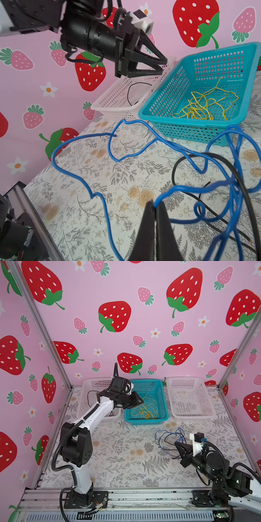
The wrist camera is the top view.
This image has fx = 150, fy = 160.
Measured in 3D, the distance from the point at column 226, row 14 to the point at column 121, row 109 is 47 centimeters.
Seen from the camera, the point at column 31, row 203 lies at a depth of 55 centimeters.
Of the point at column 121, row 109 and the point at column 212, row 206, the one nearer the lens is the point at column 212, row 206.
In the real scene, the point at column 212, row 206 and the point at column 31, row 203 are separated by 56 centimeters, point to point.
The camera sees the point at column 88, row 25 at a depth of 28 centimeters.
